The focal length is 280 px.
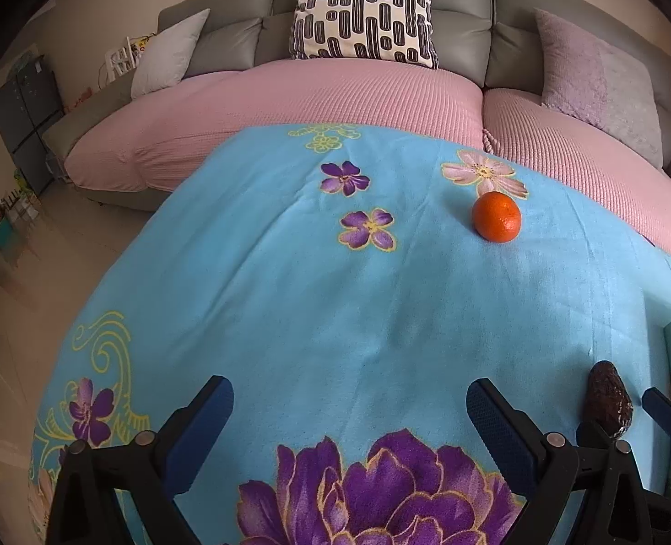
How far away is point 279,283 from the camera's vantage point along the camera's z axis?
165mm

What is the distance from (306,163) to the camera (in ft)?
0.781

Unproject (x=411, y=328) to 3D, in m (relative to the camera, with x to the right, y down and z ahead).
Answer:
(0.041, 0.030, 0.145)

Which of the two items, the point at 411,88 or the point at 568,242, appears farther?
the point at 411,88

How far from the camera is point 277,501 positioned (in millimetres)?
94

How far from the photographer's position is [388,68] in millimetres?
466

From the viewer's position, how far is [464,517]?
0.082 meters

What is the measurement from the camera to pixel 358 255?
0.574 ft

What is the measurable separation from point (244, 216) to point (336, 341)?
0.119 meters

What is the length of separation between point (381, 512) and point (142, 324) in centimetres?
17.4

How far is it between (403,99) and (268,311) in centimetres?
37.5

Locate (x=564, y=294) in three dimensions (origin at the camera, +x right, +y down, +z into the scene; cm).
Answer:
(16.1, 1.1, 15.0)

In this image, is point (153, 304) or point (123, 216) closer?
point (153, 304)

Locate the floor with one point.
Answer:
(45,257)

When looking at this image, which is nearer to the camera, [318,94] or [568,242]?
[568,242]

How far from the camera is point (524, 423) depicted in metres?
0.065

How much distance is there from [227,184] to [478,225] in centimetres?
20.7

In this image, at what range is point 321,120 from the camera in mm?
345
